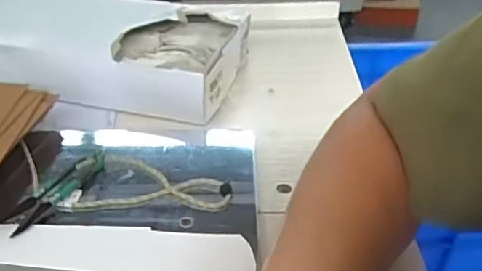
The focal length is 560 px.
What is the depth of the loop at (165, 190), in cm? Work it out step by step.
Opposite edges: (59, 201), (230, 201)
Actual size ≈ 13.3 cm
Size in pixels = 230 - 59 = 171 px
Depth = focal length × actual size / size in pixels = 560 × 13.3 / 171 = 43.6 cm
